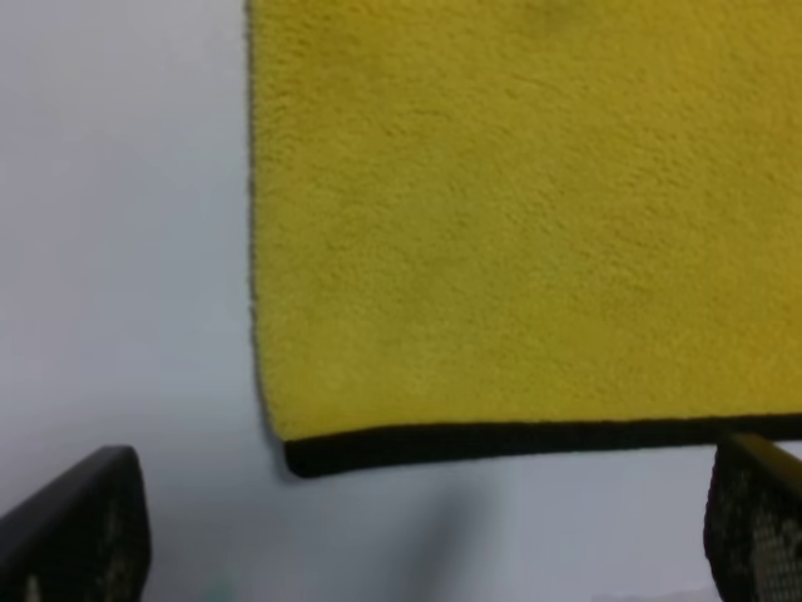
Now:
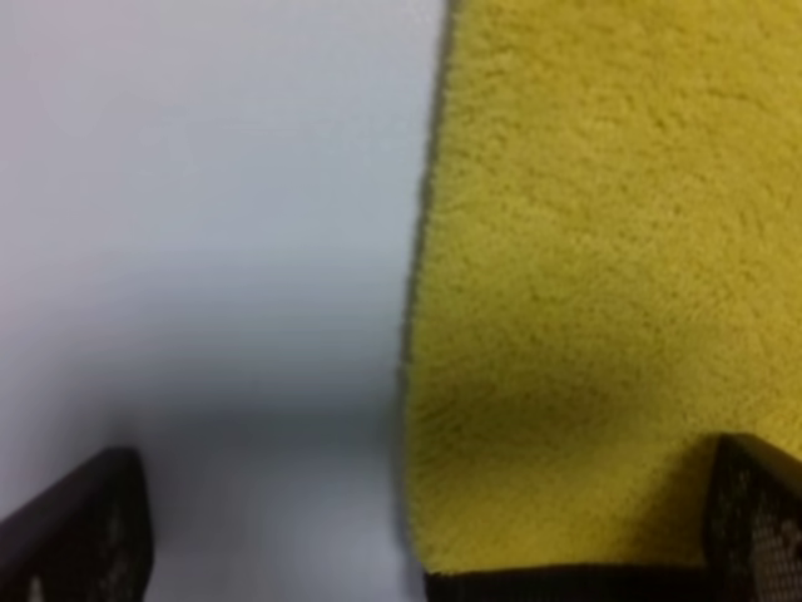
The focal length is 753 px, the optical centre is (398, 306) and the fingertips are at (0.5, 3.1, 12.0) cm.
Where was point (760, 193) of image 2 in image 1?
[458, 170]
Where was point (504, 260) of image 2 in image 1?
[305, 223]
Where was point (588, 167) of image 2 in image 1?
[349, 162]
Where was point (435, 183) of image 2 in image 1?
[255, 179]
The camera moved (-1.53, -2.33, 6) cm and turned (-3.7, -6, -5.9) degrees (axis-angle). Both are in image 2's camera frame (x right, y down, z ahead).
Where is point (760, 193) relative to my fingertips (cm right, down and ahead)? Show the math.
Match in image 1: (458, 170)
Lens distortion: small
Without the rotation = (458, 170) rotated by (3.7, 6, 5.9) degrees = (556, 128)
Disparity in x = 556 - 760 = -204 px
Pixels from centre = 556 - 398 = 158 px
Depth = (focal length * move right - pixels from centre * move ahead) / disparity = (753 * (-1.53) - 158 * 6) / (-204) = (-1152.09 - 948) / (-204) = -2100.09 / (-204) = 10.3 cm
Right of the camera = (x - centre x) * depth / focal length = (760 - 398) * 10.3 / 753 = 5.0 cm
Down from the camera = (y - centre y) * depth / focal length = (193 - 306) * 10.3 / 753 = -1.5 cm
From the fingertips = (right, down, depth) - fingertips = (5.0, -1.5, 10.3) - (0.5, 3.1, 12.0) = (4.5, -4.6, -1.7) cm
If I closed now, would that point be between the fingertips? no
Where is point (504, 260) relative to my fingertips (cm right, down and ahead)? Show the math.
Match in image 1: (305, 223)
Lens distortion: small
Without the rotation = (305, 223) rotated by (3.7, 6, 5.9) degrees = (395, 169)
Disparity in x = 395 - 504 = -109 px
Pixels from centre = 395 - 398 = -3 px
Depth = (focal length * move right - pixels from centre * move ahead) / disparity = (753 * (-1.53) - (-3) * 6) / (-109) = (-1152.09 - (-18)) / (-109) = -1134.09 / (-109) = 10.4 cm
Right of the camera = (x - centre x) * depth / focal length = (504 - 398) * 10.4 / 753 = 1.5 cm
Down from the camera = (y - centre y) * depth / focal length = (260 - 306) * 10.4 / 753 = -0.6 cm
From the fingertips = (right, down, depth) - fingertips = (1.5, -0.6, 10.4) - (0.5, 3.1, 12.0) = (1.0, -3.7, -1.6) cm
If I closed now, would that point be between the fingertips? no
